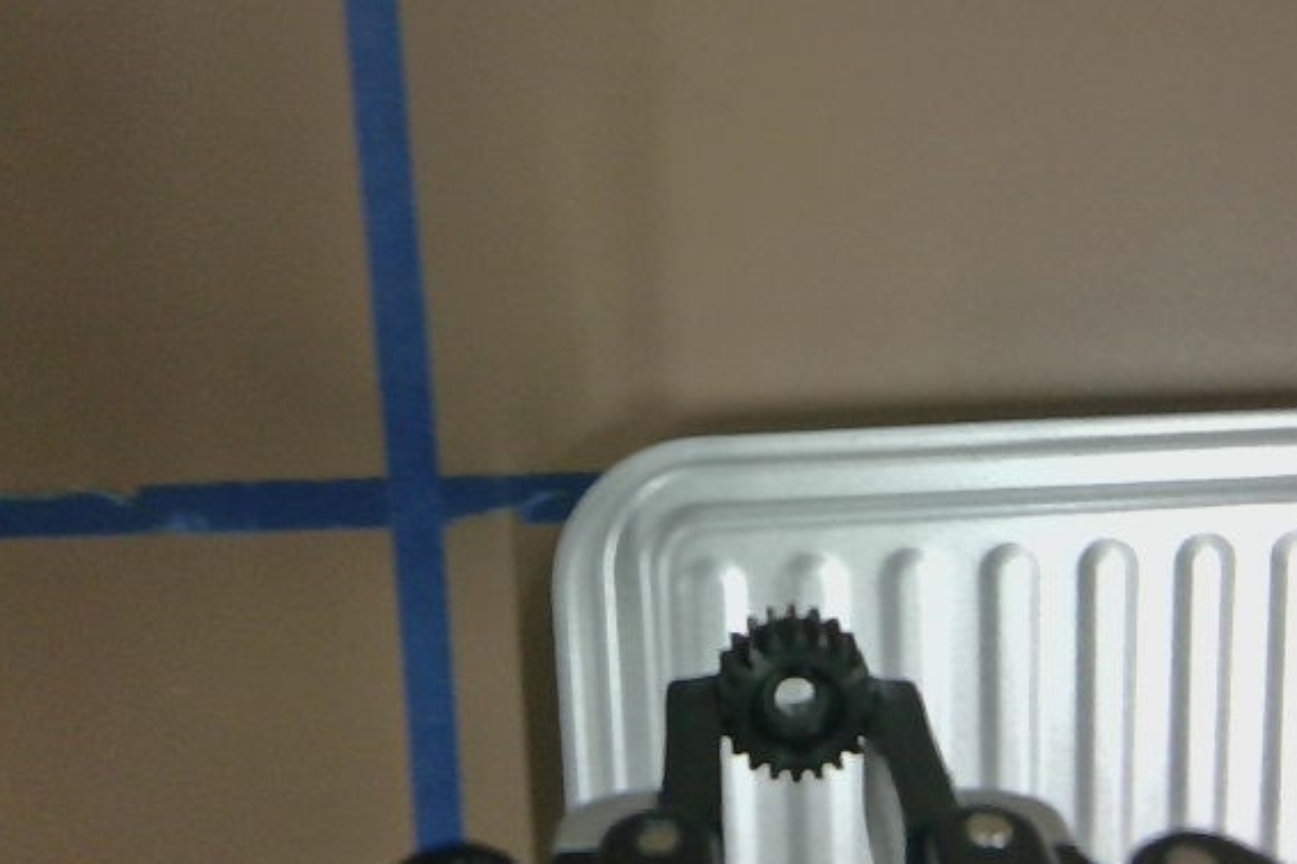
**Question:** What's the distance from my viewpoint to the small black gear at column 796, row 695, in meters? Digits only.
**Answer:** 0.148

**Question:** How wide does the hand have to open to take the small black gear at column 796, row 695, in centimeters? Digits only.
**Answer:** 2.1

